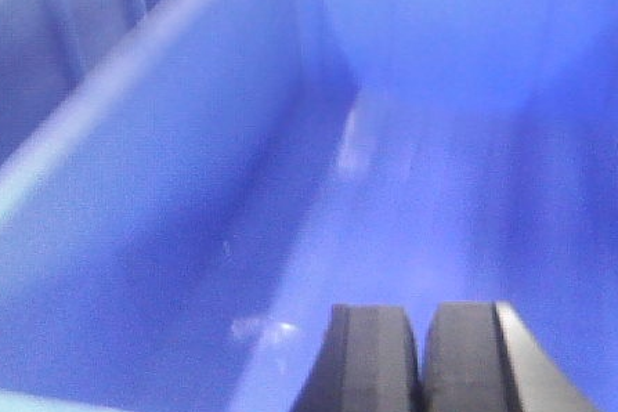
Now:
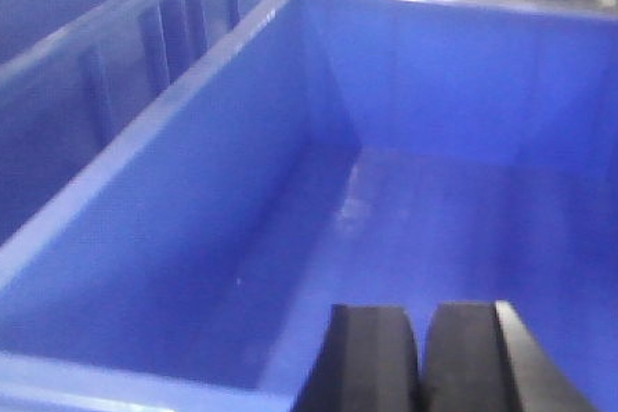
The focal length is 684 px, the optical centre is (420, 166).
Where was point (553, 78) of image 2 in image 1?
[571, 16]
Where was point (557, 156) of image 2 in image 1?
[573, 103]
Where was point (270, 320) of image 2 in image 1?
[260, 289]
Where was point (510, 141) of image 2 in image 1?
[522, 86]
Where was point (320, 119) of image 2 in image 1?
[313, 61]
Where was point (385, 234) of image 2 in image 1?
[384, 191]
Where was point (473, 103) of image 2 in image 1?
[481, 43]
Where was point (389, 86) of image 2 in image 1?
[388, 24]
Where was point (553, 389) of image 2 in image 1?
on the gripper
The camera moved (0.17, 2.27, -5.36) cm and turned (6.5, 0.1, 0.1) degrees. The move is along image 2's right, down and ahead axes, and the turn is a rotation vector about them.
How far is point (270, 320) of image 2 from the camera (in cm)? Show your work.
Same point in image 1: (260, 289)
Lens distortion: small
Corrected for the turn = (260, 289) rotated by (-6.5, -0.1, -0.1) degrees = (255, 371)
Shift in y = 371 - 320 = 51 px
Pixels from centre = 371 - 166 = 205 px
Depth = (focal length · move down - pixels from centre · move ahead) / shift = (684 · 2.27 - 205 · (-5.36)) / 51 = (1552.68 - (-1098.8)) / 51 = 2651.48 / 51 = 52.0 cm
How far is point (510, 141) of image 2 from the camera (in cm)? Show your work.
Same point in image 1: (522, 86)
Lens distortion: small
Corrected for the turn = (522, 86) rotated by (-6.5, -0.1, -0.1) degrees = (520, 164)
Shift in y = 164 - 141 = 23 px
Pixels from centre = 164 - 166 = -2 px
Depth = (focal length · move down - pixels from centre · move ahead) / shift = (684 · 2.27 - (-2) · (-5.36)) / 23 = (1552.68 - 10.72) / 23 = 1541.96 / 23 = 67.0 cm
